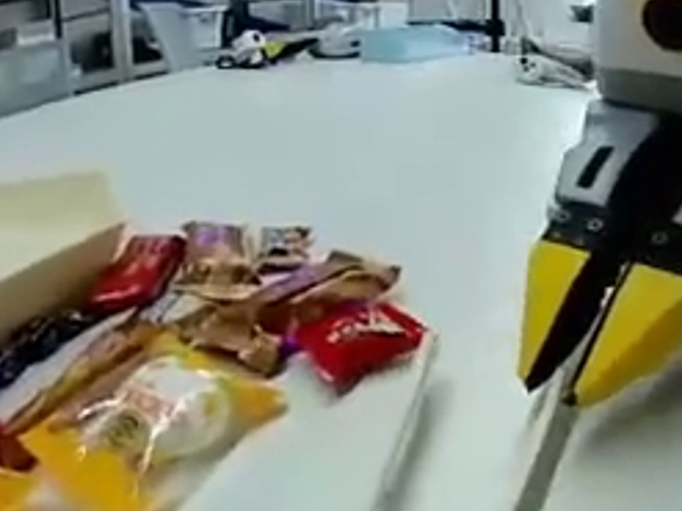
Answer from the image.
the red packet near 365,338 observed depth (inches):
8
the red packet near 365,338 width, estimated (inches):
1
